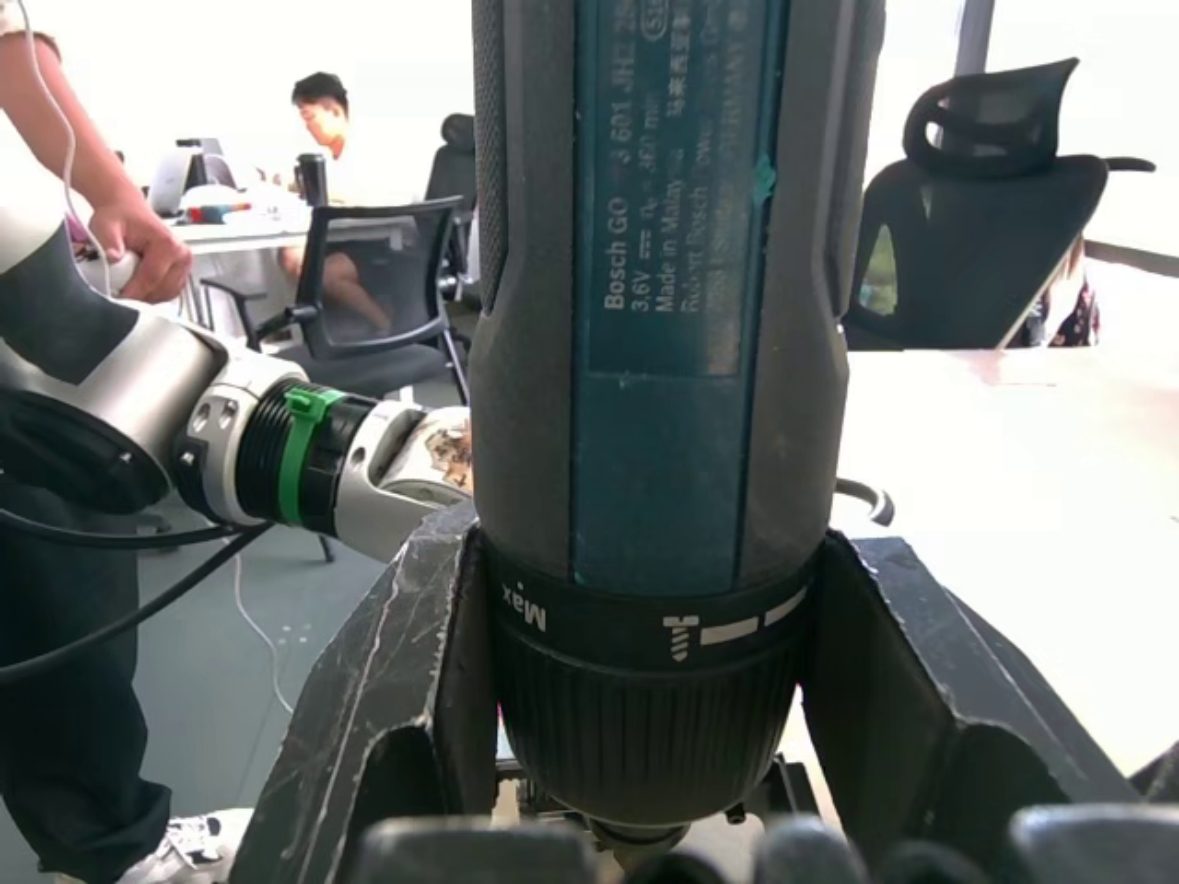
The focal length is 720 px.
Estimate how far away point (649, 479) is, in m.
0.065
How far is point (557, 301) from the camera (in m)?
0.063
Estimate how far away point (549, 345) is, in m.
0.064
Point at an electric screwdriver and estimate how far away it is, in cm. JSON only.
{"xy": [673, 146], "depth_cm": 5.8}
